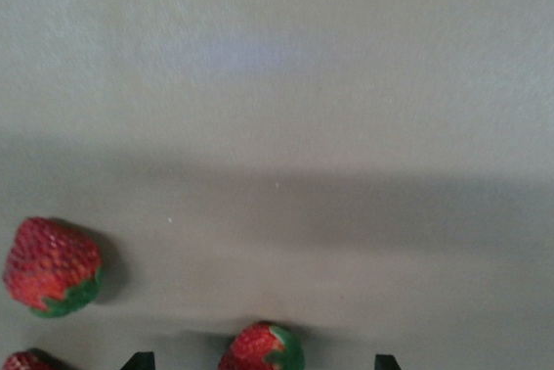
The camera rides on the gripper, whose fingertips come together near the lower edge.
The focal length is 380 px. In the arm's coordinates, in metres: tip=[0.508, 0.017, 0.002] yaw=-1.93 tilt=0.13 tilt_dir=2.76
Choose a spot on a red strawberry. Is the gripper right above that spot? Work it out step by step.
Red strawberry: pixel (51, 275)
Spot straight below the gripper: (268, 363)
Offset right in the image ≈ -0.076 m
Offset up in the image ≈ 0.048 m
Image right, in the arm's axes = (cos(yaw), sin(yaw)) = (cos(-1.93), sin(-1.93)) = (-0.352, -0.936)
Image up, in the arm's axes = (-sin(yaw), cos(yaw)) = (0.936, -0.352)
Move = offset right · image right + offset up · image up = -0.076 · (-0.352, -0.936) + 0.048 · (0.936, -0.352) = (0.072, 0.054) m
New position = tip + move = (0.508, 0.017) + (0.072, 0.054) = (0.580, 0.071) m
Distance to move = √(0.072² + 0.054²) = 0.090 m
Lined up (within 0.02 m)? 0.090 ≥ 0.02, so no
